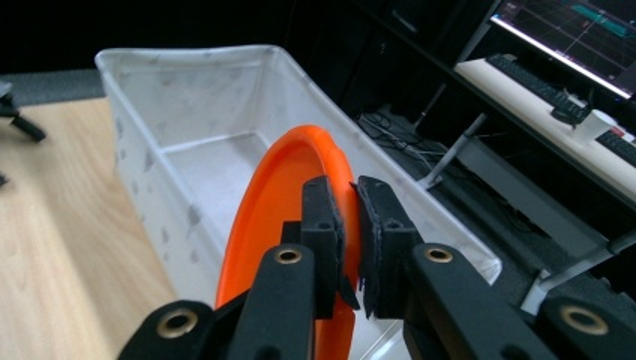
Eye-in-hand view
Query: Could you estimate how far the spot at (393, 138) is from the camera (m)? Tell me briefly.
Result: About 2.1 m from the camera.
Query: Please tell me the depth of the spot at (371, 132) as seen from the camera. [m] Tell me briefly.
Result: Maybe 2.1 m.
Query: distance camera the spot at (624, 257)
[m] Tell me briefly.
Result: Looks like 1.8 m.
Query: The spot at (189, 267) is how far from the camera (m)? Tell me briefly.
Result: The camera is 0.3 m from the spot at (189, 267).
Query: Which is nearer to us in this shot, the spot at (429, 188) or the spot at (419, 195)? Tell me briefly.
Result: The spot at (419, 195) is the nearer one.
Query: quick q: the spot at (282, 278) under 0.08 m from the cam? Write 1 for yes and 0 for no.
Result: 1
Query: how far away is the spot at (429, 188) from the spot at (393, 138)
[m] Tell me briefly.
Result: Around 0.4 m.
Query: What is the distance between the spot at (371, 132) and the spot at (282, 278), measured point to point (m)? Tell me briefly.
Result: The distance is about 2.0 m.
